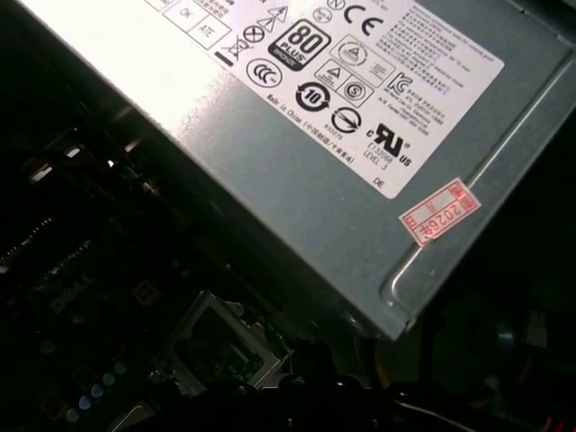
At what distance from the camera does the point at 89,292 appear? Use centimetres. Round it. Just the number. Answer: 19
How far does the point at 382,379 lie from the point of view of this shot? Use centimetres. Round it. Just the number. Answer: 17
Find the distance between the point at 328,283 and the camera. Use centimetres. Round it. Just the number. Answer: 6
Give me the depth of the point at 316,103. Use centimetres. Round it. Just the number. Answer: 7
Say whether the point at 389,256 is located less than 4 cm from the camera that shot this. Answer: no
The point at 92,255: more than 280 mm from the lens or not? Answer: no
